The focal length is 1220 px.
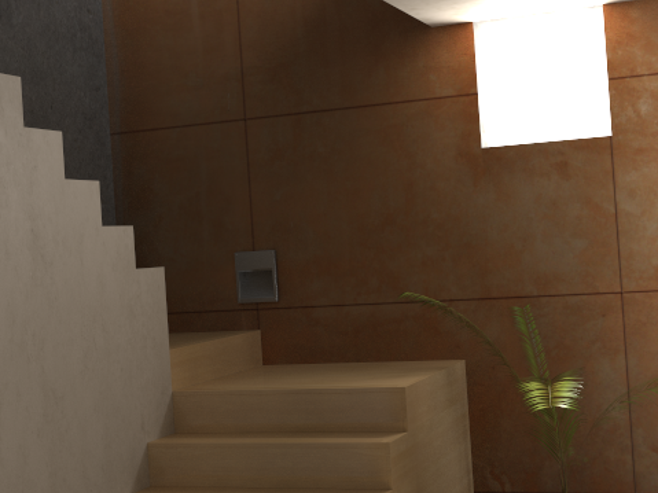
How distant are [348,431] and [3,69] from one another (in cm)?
232

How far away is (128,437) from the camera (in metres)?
4.89

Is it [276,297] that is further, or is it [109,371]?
[276,297]

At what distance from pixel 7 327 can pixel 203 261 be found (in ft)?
7.22

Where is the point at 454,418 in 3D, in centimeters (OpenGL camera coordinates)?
(57, -78, -558)

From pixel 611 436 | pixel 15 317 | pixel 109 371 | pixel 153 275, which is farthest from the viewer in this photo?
pixel 611 436

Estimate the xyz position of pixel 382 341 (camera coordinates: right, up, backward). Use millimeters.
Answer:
(260, -463, -5980)

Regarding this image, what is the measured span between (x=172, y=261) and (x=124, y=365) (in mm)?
1531

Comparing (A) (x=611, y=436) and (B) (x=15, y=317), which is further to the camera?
(A) (x=611, y=436)

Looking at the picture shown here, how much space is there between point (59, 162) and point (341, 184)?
6.05 ft

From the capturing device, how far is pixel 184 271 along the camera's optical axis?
6.34m

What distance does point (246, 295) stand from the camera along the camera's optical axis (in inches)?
245

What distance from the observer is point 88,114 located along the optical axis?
628cm

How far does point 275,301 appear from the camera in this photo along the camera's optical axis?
6.15m

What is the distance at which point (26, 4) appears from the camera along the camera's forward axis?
5.80 metres

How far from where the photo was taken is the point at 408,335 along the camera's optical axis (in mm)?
5933

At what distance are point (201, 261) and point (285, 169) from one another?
2.18 ft

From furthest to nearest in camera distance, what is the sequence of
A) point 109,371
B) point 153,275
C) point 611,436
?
1. point 611,436
2. point 153,275
3. point 109,371

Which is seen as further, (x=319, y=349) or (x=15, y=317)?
(x=319, y=349)

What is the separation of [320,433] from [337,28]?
2110 millimetres

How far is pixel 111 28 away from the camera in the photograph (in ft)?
21.2

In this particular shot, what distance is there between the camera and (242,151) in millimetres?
6211

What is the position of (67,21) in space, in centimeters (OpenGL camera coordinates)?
(-133, 115, -614)
